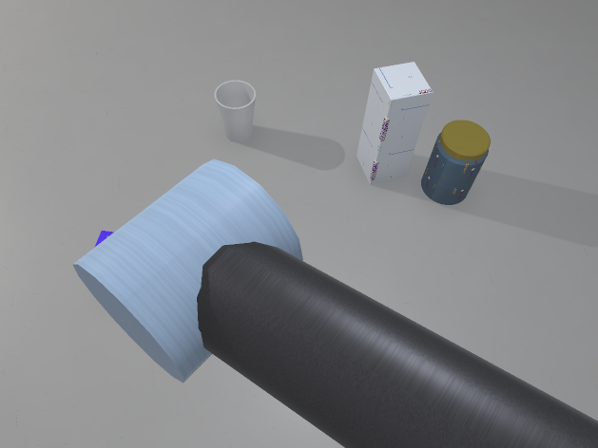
Distance of the cup seen at 236,117 from the lens?
=> About 87.5cm.
Which lies at the greater depth: the box seen at 393,121 or the surface at 388,180?
=> The surface at 388,180.
Which one is farther, camera-wise: the surface at 192,299 or the jar seen at 455,161?
=> The jar seen at 455,161.
Tell me the distance between the camera and the surface at 459,168.
=> About 79.5cm.
Is the camera more than 37cm away from the surface at 458,126?
=> Yes.
Which is farther out, the surface at 281,183 or the surface at 453,329?
=> The surface at 281,183.
How far away from the viewer does the surface at 473,137 sit?
=> About 79.3cm.
